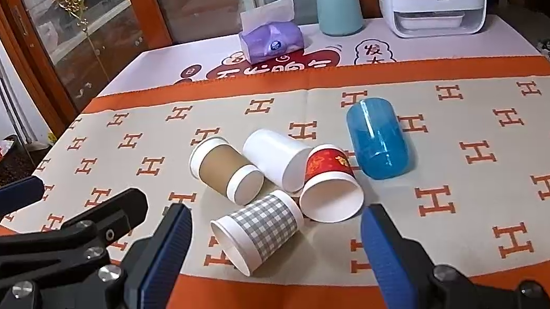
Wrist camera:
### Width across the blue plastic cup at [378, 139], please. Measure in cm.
I'd say 6.6 cm.

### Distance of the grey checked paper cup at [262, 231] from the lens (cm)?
The grey checked paper cup at [262, 231] sits about 31.3 cm away.

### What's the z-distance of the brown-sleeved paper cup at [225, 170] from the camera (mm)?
Maybe 397 mm.

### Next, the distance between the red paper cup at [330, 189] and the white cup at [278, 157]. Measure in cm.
Best guess: 8.1 cm.

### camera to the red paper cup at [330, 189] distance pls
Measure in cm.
Looks like 35.0 cm.

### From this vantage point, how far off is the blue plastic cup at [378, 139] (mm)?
Estimated at 382 mm.

